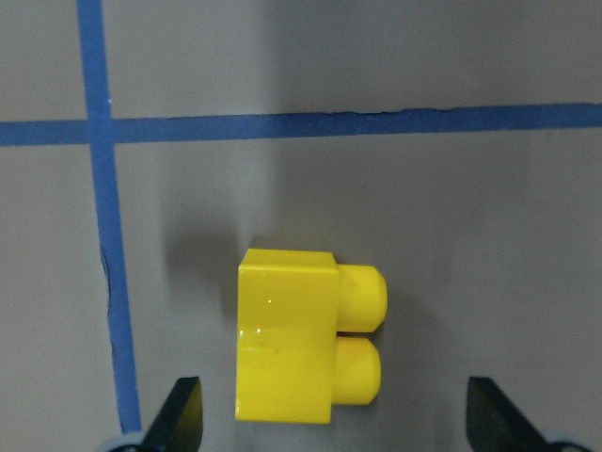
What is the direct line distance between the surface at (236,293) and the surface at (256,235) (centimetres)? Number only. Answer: 2.7
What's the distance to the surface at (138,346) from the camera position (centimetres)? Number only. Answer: 19.7
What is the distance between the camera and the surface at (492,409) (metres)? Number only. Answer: 0.125
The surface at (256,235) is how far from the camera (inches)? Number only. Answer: 7.4
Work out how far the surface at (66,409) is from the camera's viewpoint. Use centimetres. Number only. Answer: 20.2
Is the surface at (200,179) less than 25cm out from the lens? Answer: Yep.
